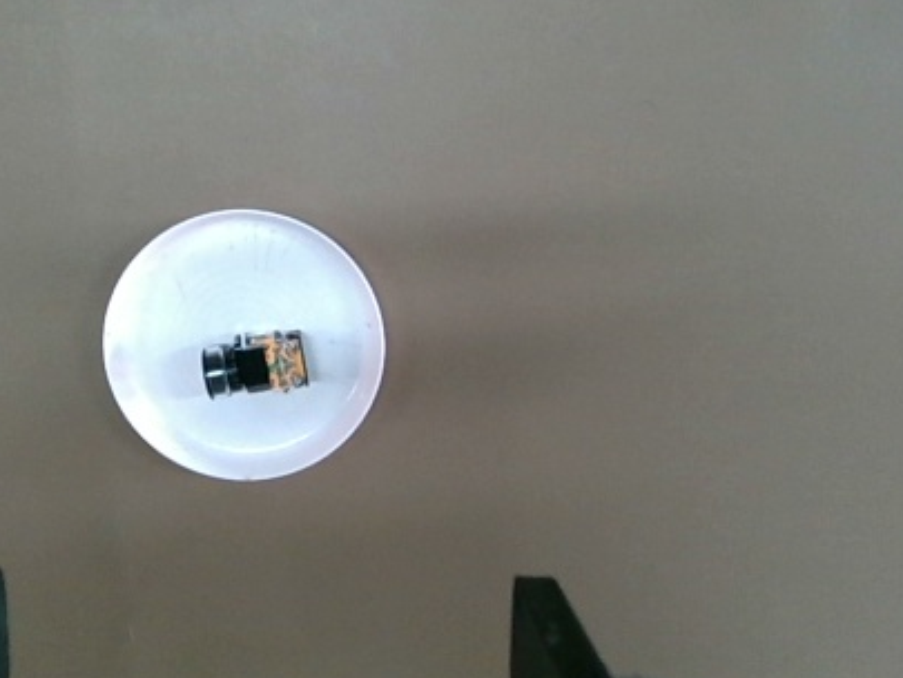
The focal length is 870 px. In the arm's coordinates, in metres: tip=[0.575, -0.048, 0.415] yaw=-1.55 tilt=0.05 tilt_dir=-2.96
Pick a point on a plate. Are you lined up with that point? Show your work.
Plate: at (221, 277)
Spot straight below the gripper: (296, 269)
Gap right in the image ≈ -0.050 m
Gap up in the image ≈ -0.005 m
Image right, in the arm's axes = (cos(yaw), sin(yaw)) = (cos(-1.55), sin(-1.55)) = (0.021, -1.000)
Image up, in the arm's axes = (-sin(yaw), cos(yaw)) = (1.000, 0.021)
Move = gap right × image right + gap up × image up = -0.050 × (0.021, -1.000) + (-0.005) × (1.000, 0.021) = (-0.006, 0.050) m
Goal = tip + move = (0.575, -0.048) + (-0.006, 0.050) = (0.569, 0.002) m
Length of the move = √((-0.006)² + 0.050²) = 0.050 m
Lined up (within 0.02 m)? 0.050 ≥ 0.02, so no
